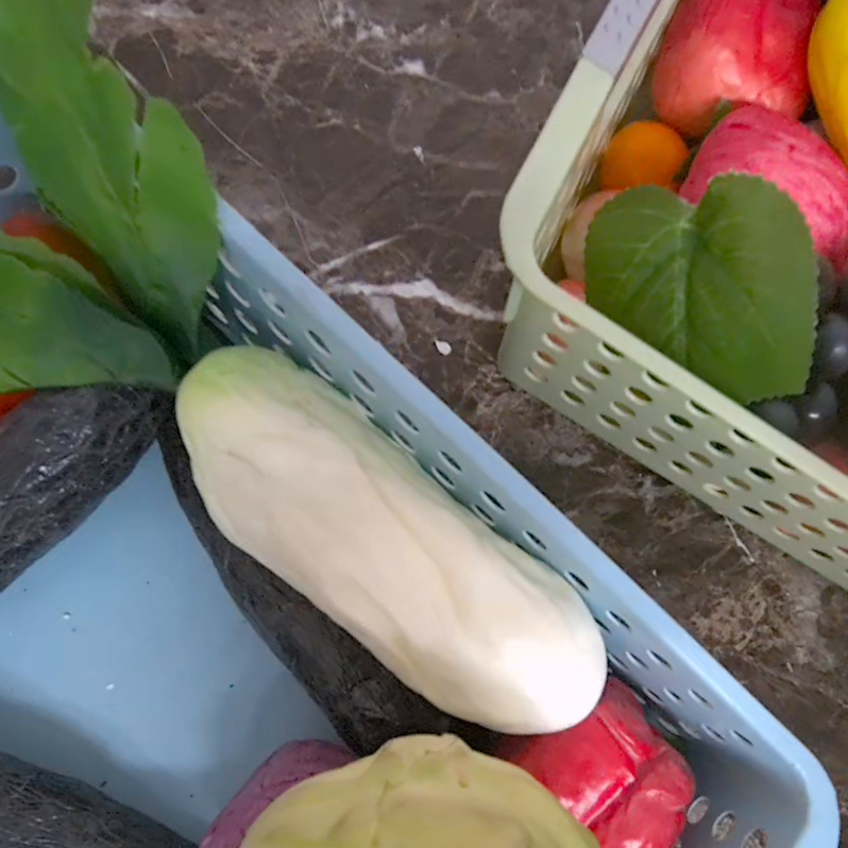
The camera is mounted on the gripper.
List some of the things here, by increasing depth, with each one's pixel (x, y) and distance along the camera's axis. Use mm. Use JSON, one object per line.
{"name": "white eggplant", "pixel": [290, 471], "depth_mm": 174}
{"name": "red carrot", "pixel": [45, 230], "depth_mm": 200}
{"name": "black cucumber", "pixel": [366, 705], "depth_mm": 201}

